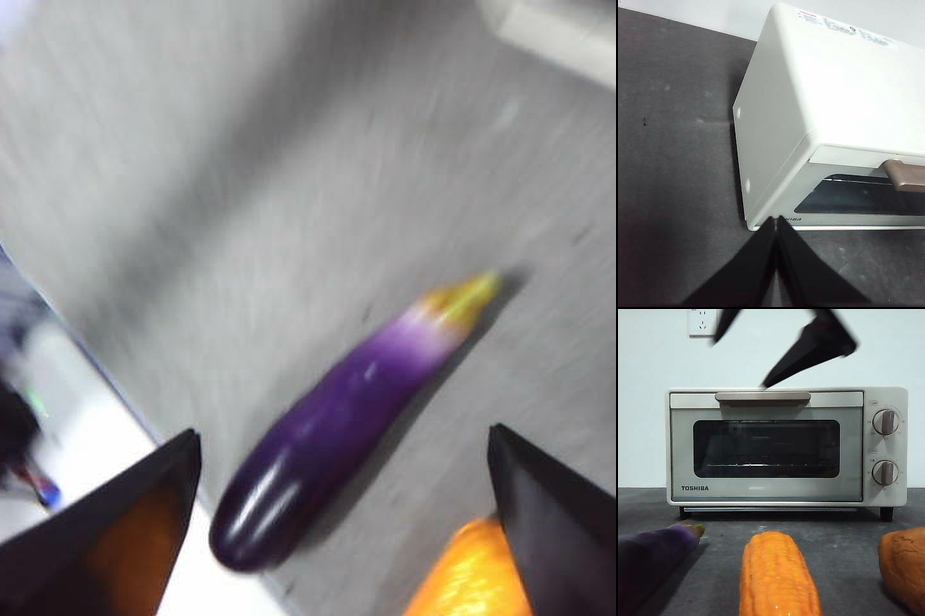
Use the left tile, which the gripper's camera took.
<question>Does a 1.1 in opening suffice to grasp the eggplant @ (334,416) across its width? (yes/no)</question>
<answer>No</answer>
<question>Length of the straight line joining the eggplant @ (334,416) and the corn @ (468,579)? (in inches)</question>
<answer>3.8 in</answer>
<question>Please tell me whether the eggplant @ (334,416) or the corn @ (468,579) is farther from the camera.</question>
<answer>The eggplant</answer>
